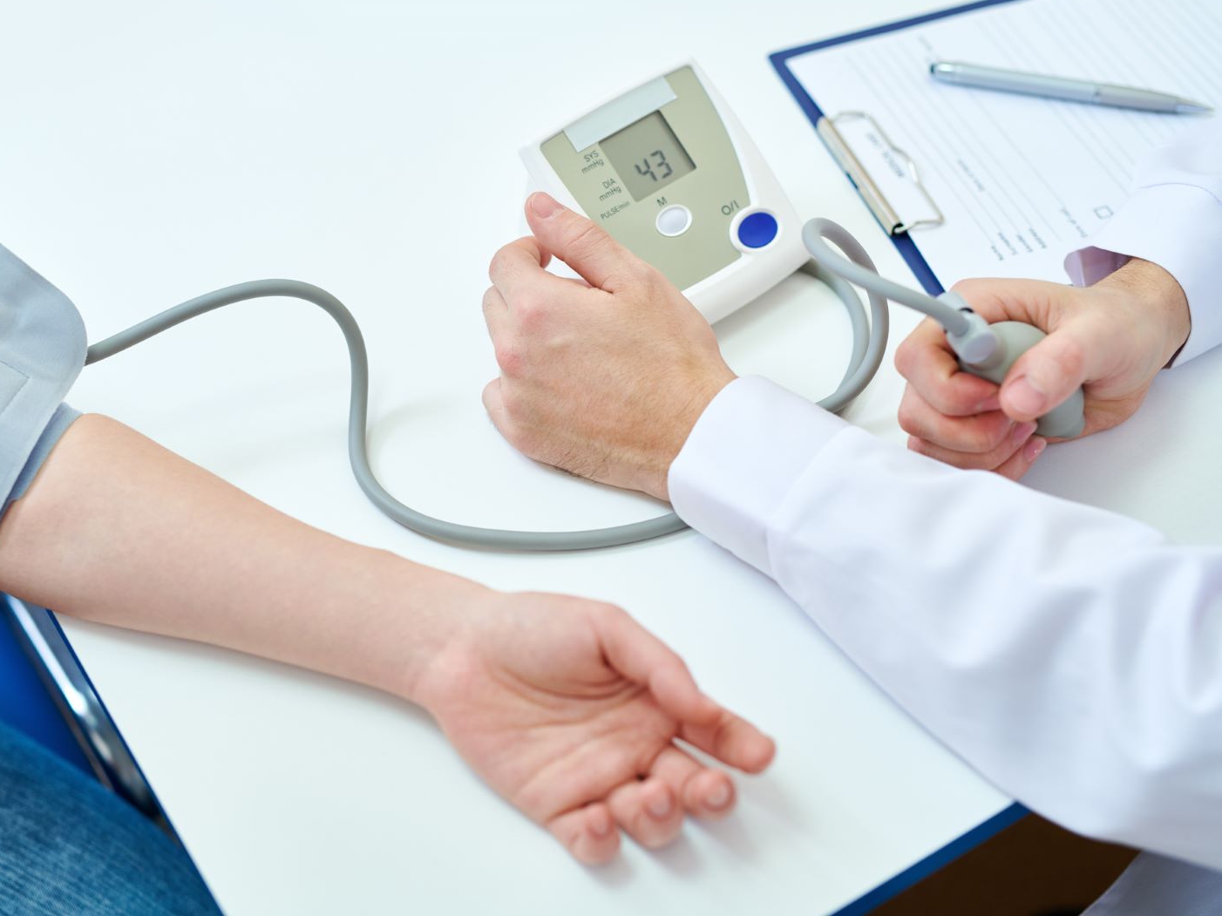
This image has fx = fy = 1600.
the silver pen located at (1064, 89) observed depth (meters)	0.84
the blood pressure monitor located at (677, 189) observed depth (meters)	0.76
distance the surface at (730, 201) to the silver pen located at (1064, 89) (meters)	0.22
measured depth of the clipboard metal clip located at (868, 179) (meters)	0.81
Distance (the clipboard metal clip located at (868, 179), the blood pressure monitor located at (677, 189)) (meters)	0.11
